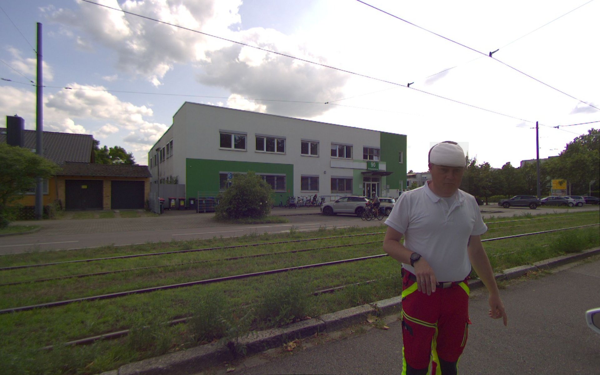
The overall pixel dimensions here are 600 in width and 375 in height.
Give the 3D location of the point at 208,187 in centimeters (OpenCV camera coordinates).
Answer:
(-863, -16, 2831)

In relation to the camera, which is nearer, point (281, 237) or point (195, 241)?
point (195, 241)

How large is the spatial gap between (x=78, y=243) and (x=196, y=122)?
65.7ft

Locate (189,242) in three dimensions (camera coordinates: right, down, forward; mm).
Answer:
(-3063, 1373, 8365)

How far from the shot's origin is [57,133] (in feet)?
101

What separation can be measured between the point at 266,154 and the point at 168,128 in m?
11.8

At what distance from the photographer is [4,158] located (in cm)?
1309

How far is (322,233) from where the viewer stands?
34.9 feet

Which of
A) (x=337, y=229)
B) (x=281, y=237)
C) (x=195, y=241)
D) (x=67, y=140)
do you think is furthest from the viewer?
(x=67, y=140)

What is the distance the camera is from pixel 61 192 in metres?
22.7

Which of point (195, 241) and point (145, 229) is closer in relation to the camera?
point (195, 241)

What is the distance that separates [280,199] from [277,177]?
2.29 m

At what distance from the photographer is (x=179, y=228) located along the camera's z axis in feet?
44.7

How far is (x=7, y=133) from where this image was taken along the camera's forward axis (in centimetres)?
2534

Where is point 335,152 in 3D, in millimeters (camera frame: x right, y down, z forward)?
(3865, -4218, 36364)

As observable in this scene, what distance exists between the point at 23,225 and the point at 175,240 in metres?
11.0

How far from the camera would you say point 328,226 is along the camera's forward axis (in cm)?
1408

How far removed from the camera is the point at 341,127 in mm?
36764

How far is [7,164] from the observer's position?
13396mm

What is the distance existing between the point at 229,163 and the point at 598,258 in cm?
2652

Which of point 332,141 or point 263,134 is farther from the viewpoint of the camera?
point 332,141

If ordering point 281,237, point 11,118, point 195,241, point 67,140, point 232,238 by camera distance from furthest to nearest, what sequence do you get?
point 67,140 > point 11,118 > point 281,237 > point 232,238 > point 195,241

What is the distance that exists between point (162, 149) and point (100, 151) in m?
8.52
